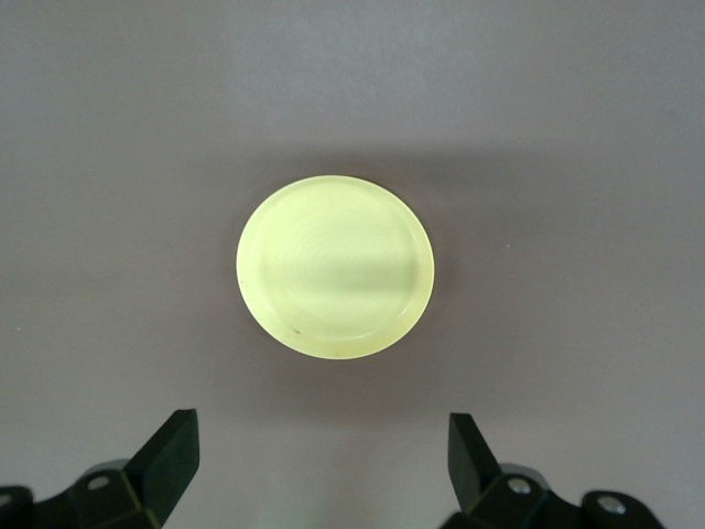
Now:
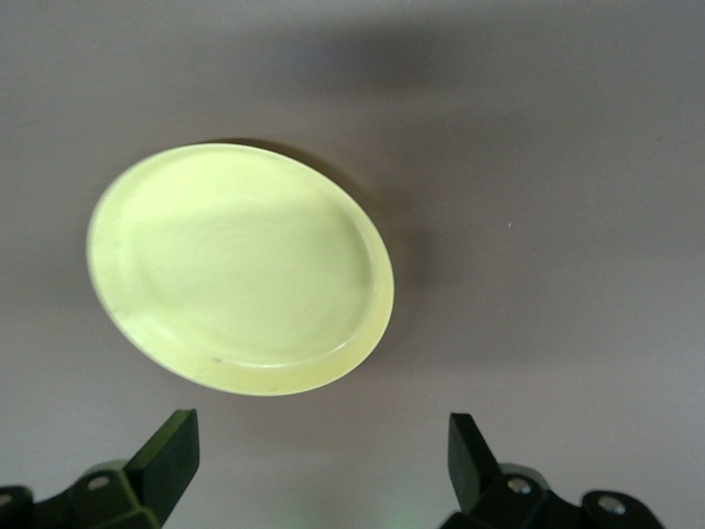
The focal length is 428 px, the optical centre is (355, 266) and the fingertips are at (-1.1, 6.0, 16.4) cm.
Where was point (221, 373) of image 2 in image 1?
[300, 340]
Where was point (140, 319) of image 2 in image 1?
[254, 291]
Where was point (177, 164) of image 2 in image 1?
[309, 188]
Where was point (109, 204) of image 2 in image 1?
[260, 209]
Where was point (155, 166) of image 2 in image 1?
[296, 187]
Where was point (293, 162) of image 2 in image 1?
[383, 191]
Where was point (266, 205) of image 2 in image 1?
[357, 219]
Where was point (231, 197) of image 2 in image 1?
[337, 212]
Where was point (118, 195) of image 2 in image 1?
[267, 204]
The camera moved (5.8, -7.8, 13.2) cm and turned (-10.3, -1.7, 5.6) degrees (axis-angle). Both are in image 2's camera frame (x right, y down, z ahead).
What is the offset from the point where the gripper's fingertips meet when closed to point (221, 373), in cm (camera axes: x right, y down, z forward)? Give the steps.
Same point in image 1: (300, 340)
Lens distortion: small
With the camera's turn undone = (300, 340) rotated by (10.3, 1.7, -5.6) degrees = (317, 267)
Parallax in y = 267 - 373 = -106 px
Pixels from centre = 267 - 266 = 1 px
Depth = (focal length * move down - pixels from centre * move ahead) / parallax = (428 * (-7.8) - 1 * 13.2) / (-106) = (-3338.4 - 13.2) / (-106) = -3351.6 / (-106) = 31.6 cm
Right of the camera = (x - centre x) * depth / focal length = (221 - 355) * 31.6 / 428 = -9.9 cm
Down from the camera = (y - centre y) * depth / focal length = (373 - 266) * 31.6 / 428 = 7.9 cm
Offset = (right, down, depth) - fingertips = (-9.9, 7.9, 31.6) - (-1.1, 6.0, 16.4) = (-8.8, 1.9, 15.2) cm
Would the fingertips close on that exact spot? no
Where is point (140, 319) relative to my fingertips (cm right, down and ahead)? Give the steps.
Same point in image 1: (254, 291)
Lens distortion: small
With the camera's turn undone = (254, 291) rotated by (10.3, 1.7, -5.6) degrees = (266, 223)
Parallax in x = 266 - 140 = 126 px
Pixels from centre = 266 - 355 = -89 px
Depth = (focal length * move right - pixels from centre * move ahead) / parallax = (428 * 5.8 - (-89) * 13.2) / 126 = (2482.4 - (-1174.8)) / 126 = 3657.2 / 126 = 29.0 cm
Right of the camera = (x - centre x) * depth / focal length = (140 - 355) * 29.0 / 428 = -14.6 cm
Down from the camera = (y - centre y) * depth / focal length = (319 - 266) * 29.0 / 428 = 3.6 cm
Offset = (right, down, depth) - fingertips = (-14.6, 3.6, 29.0) - (-1.1, 6.0, 16.4) = (-13.5, -2.4, 12.6) cm
Would the fingertips close on that exact spot? no
